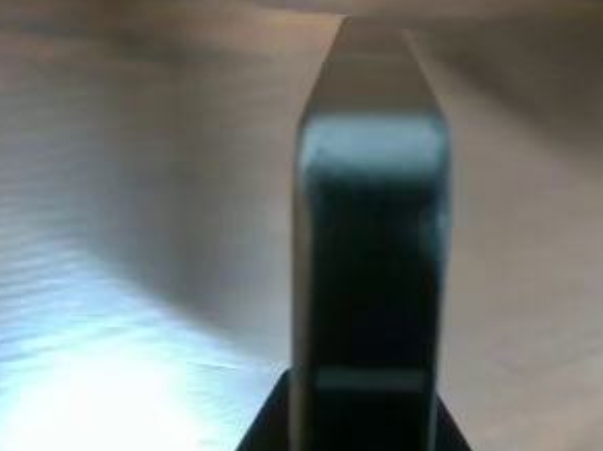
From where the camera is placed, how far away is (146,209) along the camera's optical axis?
22.2 cm

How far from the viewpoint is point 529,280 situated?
0.282 m

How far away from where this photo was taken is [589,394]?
0.306m

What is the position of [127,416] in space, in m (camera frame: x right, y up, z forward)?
(-0.057, -0.063, 0.233)

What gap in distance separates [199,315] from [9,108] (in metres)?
0.089

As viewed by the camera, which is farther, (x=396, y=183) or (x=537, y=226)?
(x=537, y=226)

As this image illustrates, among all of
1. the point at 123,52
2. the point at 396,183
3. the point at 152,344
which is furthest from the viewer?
the point at 152,344

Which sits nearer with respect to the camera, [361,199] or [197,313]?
[361,199]

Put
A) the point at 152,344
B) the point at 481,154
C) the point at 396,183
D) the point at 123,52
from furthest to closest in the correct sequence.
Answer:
the point at 481,154 → the point at 152,344 → the point at 123,52 → the point at 396,183

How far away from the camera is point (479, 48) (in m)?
0.253

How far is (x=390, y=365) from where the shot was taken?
56 millimetres

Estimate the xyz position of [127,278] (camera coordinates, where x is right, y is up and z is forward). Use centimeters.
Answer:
(-5.5, -1.7, 22.4)

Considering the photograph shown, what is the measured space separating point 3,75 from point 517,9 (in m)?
0.185

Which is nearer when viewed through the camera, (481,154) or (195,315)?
(195,315)

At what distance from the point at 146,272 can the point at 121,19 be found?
0.264 ft

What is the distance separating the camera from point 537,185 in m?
0.274

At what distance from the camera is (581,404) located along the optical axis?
30.5cm

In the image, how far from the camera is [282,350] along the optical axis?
0.248 metres

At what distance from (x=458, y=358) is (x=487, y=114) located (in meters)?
0.100

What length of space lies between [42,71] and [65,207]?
4.2 centimetres

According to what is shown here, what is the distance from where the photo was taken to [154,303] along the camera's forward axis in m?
0.228

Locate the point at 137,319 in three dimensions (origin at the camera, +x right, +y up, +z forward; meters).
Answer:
(-0.053, -0.030, 0.228)

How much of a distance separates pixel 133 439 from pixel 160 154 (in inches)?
3.77
